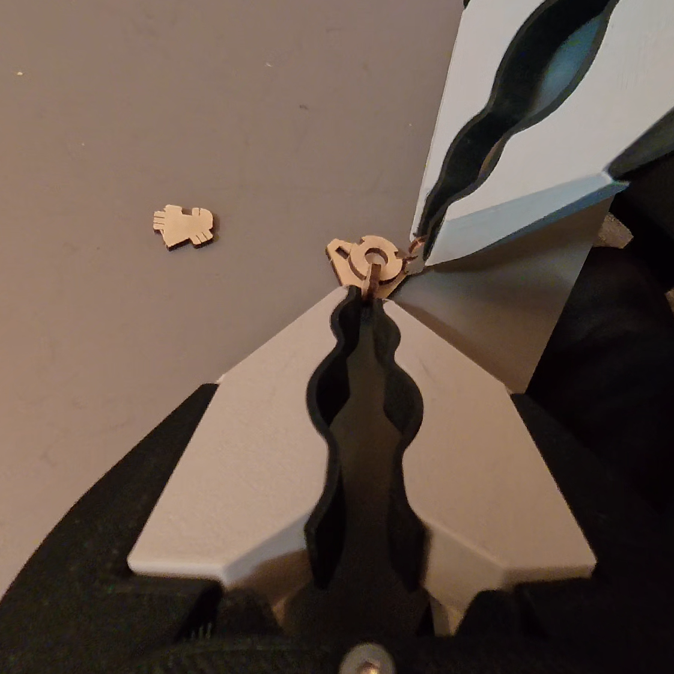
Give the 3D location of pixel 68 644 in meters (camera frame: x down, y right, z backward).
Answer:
(0.036, -0.031, -0.058)

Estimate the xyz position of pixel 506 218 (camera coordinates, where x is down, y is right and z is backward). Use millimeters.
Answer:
(-31, 45, -123)

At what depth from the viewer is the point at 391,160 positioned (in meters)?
0.188

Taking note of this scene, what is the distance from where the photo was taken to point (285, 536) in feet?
0.224

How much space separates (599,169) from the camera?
0.328 feet

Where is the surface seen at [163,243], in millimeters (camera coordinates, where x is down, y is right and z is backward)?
(-28, -51, -150)

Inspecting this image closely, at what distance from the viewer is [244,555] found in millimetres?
66

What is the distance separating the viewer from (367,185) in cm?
18.1

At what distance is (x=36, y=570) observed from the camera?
0.067m

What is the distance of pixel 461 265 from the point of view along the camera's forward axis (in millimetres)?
180

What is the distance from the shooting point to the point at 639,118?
93mm

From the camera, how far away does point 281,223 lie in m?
0.165
